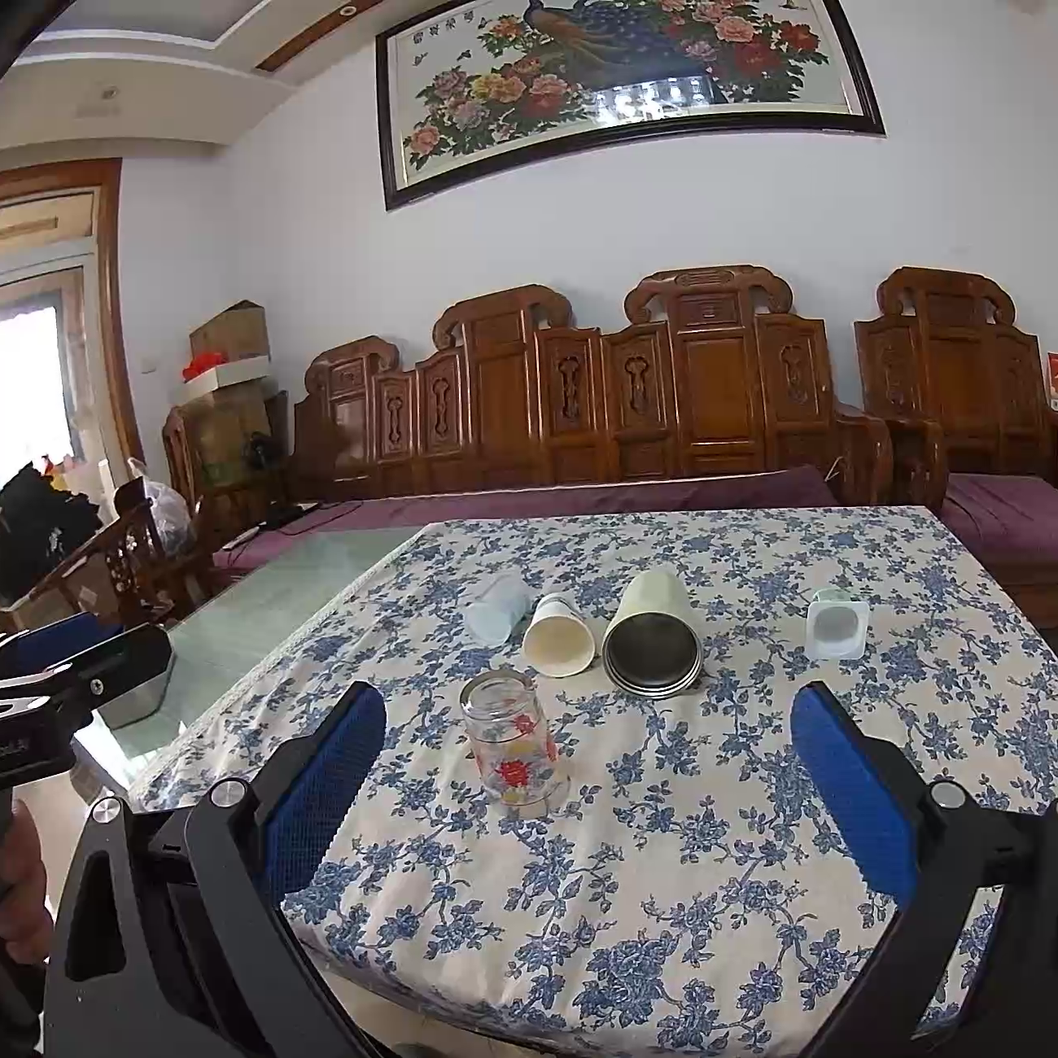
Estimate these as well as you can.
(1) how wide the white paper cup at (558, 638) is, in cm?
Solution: roughly 7.3cm
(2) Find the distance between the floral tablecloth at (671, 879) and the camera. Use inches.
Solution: roughly 10.8in
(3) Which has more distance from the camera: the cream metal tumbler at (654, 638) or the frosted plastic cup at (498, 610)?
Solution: the frosted plastic cup
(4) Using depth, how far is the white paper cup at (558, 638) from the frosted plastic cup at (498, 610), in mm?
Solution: roughly 103mm
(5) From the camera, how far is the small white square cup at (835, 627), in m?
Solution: roughly 0.452m
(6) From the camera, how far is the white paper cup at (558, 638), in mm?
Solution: roughly 500mm
